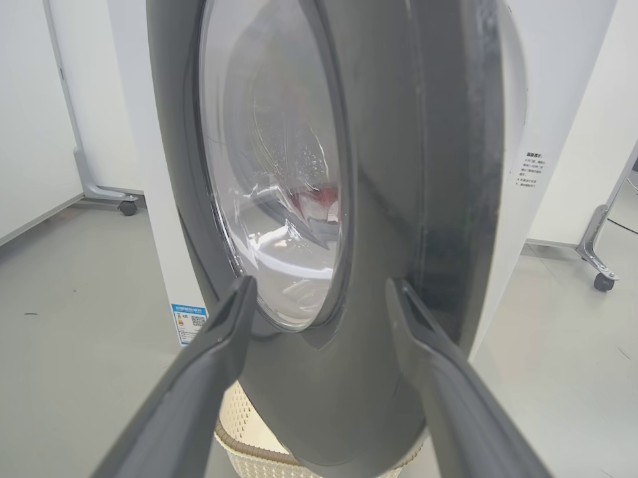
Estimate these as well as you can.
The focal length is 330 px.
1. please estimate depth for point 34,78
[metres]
Approx. 0.926 m
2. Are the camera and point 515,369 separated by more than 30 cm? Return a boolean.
True
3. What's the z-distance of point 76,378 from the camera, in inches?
Approx. 23.6 in
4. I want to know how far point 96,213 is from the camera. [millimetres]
Approx. 1240 mm
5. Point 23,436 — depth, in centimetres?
Approx. 49.1 cm
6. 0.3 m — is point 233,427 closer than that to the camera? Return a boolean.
False
